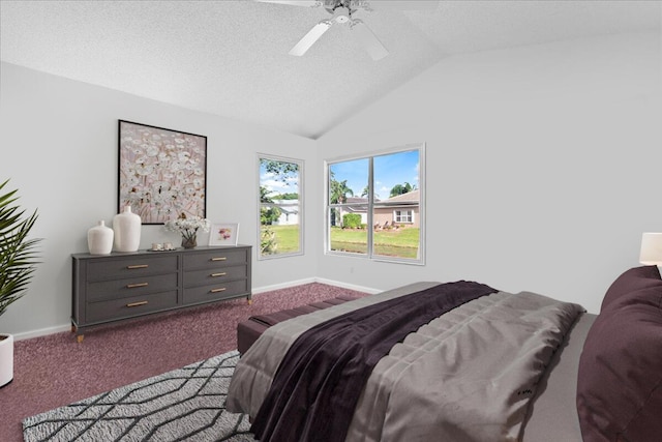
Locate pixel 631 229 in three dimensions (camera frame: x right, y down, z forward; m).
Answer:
(2.76, 0.08, 3.16)

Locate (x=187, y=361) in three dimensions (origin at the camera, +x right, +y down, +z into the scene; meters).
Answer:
(-1.08, 1.06, 2.58)

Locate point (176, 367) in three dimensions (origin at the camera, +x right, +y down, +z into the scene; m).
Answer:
(-1.12, 1.06, 2.48)

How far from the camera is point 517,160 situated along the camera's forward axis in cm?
379

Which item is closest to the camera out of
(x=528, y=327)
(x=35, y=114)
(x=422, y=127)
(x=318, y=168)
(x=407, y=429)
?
(x=407, y=429)

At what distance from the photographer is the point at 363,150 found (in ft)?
16.9

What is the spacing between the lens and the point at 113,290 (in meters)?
3.22

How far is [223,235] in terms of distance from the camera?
444 centimetres

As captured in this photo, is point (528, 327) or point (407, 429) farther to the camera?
point (528, 327)

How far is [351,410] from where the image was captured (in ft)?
4.00

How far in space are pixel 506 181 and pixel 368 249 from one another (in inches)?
85.3

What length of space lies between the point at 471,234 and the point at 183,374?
10.9 ft

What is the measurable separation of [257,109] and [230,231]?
1.66m

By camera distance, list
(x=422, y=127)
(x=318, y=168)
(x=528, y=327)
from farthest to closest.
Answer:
(x=318, y=168) → (x=422, y=127) → (x=528, y=327)

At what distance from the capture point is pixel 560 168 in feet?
11.6

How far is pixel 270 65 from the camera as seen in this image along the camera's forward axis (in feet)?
12.7

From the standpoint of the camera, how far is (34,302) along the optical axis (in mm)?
3156

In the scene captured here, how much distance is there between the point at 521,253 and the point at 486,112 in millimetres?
1656

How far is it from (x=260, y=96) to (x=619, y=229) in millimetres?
4120

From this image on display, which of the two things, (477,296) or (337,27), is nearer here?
(477,296)

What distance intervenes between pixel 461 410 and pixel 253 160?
4379mm

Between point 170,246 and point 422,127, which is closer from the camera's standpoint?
point 170,246

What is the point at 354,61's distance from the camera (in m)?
4.11
